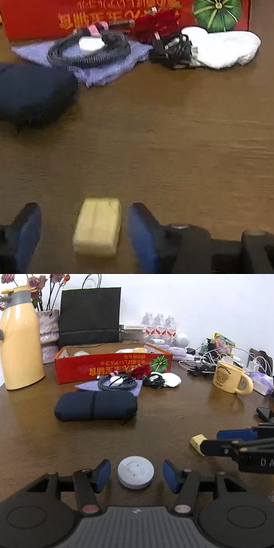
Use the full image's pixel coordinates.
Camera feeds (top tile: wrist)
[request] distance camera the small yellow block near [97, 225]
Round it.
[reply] 7 inches, roughly.
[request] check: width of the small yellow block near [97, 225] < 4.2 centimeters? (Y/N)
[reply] Y
